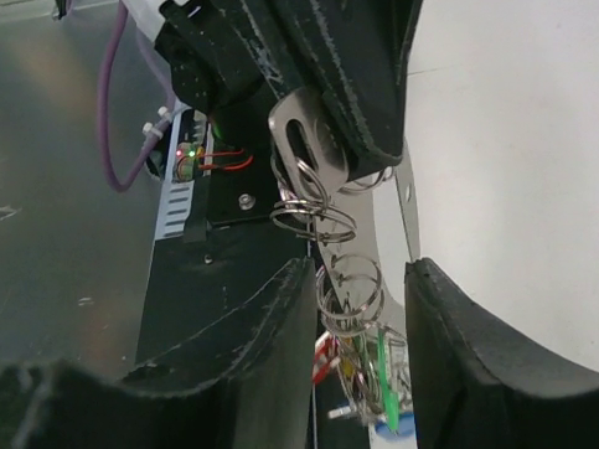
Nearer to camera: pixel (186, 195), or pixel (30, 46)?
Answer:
pixel (186, 195)
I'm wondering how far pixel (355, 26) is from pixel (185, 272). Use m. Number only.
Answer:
0.336
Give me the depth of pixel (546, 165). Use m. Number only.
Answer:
0.411
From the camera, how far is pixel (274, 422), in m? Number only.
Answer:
0.086
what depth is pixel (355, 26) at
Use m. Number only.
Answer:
0.129
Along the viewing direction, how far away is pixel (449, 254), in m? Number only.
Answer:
0.391
